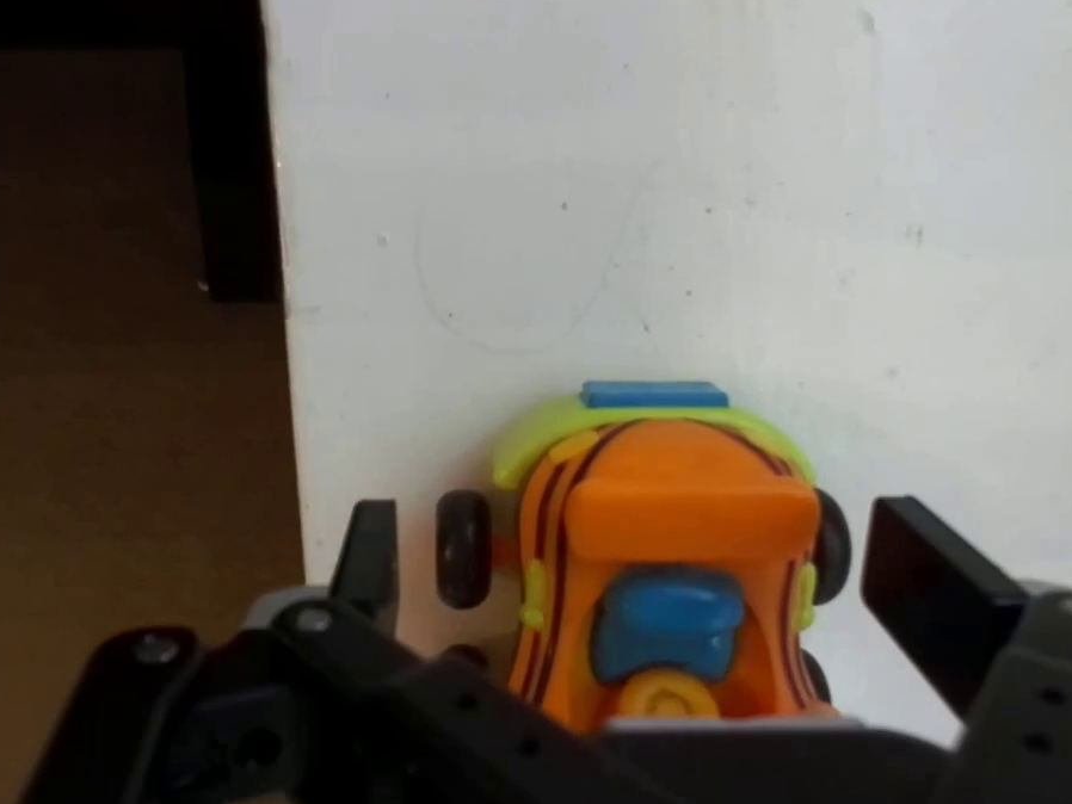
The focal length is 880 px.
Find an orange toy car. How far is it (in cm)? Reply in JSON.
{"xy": [676, 550], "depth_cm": 16.1}
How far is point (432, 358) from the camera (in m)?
0.209
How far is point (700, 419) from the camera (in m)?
0.183
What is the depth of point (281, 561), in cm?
100.9
